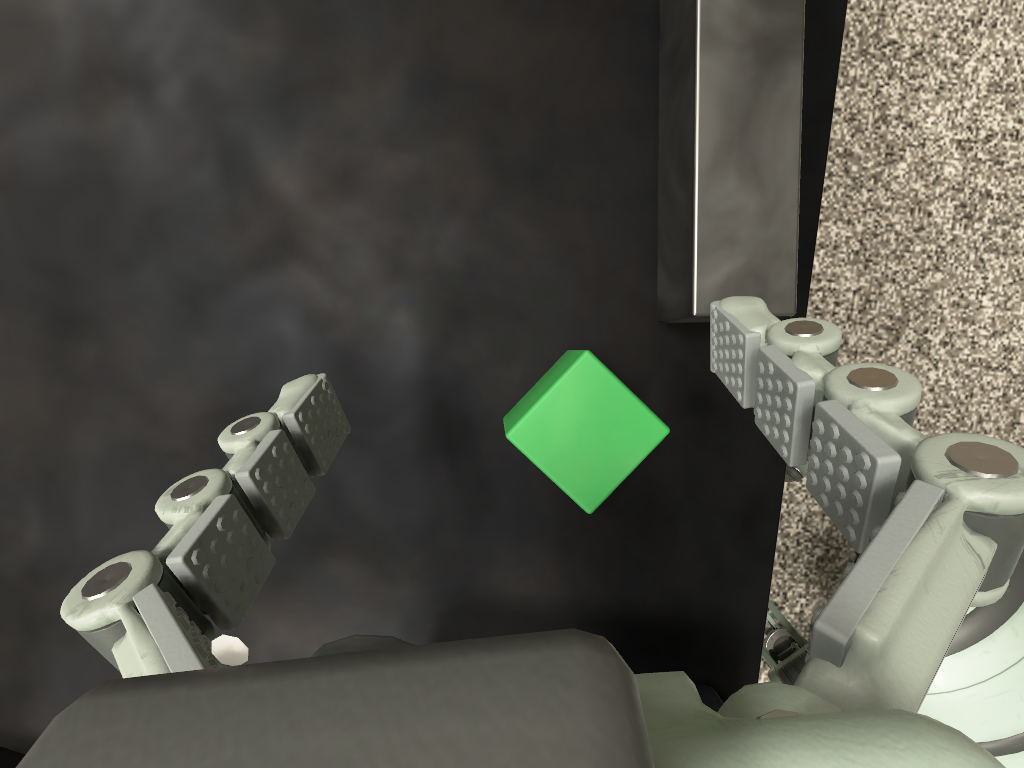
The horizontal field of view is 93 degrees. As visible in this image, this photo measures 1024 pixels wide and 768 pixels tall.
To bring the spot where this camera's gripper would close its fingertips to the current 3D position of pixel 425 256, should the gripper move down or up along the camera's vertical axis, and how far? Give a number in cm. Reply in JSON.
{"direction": "up", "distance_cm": 6.6}

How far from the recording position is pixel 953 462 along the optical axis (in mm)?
70

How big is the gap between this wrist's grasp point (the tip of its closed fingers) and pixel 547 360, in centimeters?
12.4

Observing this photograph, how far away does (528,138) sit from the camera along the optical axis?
0.864ft

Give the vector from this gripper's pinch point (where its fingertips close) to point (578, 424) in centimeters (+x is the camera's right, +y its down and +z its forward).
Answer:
(2.9, 2.3, 7.0)

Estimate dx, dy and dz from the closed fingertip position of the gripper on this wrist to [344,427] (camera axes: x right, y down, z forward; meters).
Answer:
(-0.055, 0.018, 0.006)

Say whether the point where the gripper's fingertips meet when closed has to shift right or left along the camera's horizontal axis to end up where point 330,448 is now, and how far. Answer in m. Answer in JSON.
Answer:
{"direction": "left", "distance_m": 0.056}

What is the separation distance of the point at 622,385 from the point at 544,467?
52mm

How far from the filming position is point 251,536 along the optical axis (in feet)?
0.353

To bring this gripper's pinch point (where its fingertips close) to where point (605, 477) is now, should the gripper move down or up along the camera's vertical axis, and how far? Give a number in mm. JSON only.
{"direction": "down", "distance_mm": 47}

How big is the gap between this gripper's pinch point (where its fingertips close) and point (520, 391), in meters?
0.124

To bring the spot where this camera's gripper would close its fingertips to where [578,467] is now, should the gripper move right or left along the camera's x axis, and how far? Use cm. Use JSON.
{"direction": "right", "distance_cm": 2.9}

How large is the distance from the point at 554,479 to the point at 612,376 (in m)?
0.054

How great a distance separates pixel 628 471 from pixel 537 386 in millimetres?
65

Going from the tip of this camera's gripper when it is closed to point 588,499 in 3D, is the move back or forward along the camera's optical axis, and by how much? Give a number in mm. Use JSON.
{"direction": "forward", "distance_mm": 73}

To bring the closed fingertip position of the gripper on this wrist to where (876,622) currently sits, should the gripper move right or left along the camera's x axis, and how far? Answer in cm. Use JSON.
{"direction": "right", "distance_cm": 4.0}

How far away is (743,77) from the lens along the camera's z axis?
0.711ft

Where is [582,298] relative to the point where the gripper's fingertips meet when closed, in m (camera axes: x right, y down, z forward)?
(0.038, -0.044, 0.121)

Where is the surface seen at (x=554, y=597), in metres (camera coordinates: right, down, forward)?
(0.025, 0.125, 0.282)

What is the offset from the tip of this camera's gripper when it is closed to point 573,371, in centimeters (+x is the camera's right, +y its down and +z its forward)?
(2.6, -0.1, 6.8)
